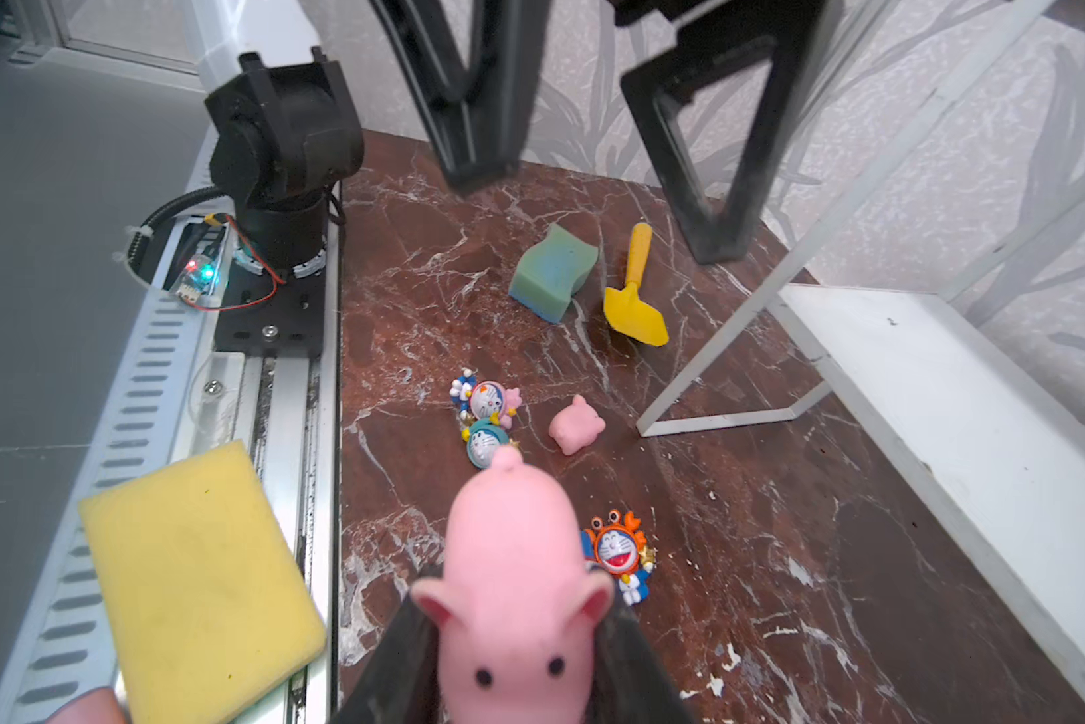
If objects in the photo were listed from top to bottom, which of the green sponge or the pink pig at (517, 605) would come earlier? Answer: the green sponge
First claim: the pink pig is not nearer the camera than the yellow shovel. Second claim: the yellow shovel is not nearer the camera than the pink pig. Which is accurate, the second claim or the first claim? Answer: the second claim
